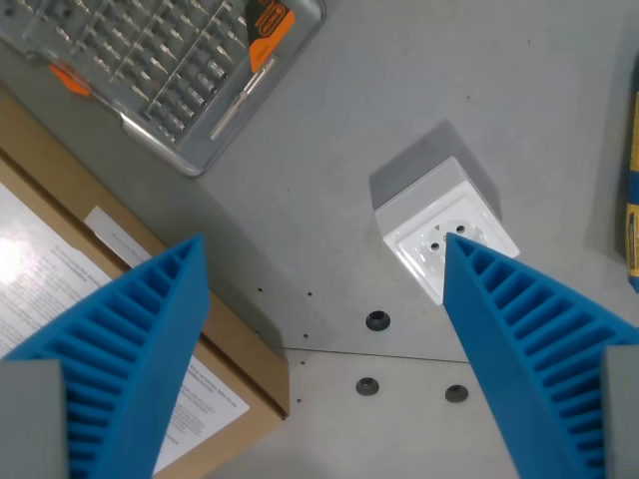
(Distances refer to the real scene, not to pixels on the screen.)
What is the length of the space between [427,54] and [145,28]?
0.537 ft

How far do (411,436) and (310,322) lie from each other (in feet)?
0.458

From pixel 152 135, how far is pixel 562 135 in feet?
0.839

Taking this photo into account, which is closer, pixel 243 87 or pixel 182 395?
pixel 243 87

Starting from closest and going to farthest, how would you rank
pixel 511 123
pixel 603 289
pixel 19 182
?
pixel 19 182
pixel 511 123
pixel 603 289

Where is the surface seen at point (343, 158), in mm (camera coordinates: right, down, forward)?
(14, -57, 391)

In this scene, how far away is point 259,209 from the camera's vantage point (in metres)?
0.407

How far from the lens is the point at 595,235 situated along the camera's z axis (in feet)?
1.369

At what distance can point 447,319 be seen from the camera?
1.469ft

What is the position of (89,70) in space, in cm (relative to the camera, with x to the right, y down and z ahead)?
(-13.5, -10.2, 35.1)

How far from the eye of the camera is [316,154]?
390 mm

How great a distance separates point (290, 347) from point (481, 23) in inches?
10.25

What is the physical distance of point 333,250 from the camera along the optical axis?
1.383 feet

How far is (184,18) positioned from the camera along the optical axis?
0.337 metres

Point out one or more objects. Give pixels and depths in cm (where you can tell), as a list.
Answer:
- clear plastic bit case (166, 65)
- cardboard box (70, 259): 35.7 cm
- grey table (329, 130): 38.3 cm
- white socket (441, 234)

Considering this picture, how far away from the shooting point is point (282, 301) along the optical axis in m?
0.440

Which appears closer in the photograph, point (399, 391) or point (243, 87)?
point (243, 87)

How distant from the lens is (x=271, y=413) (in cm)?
40.6
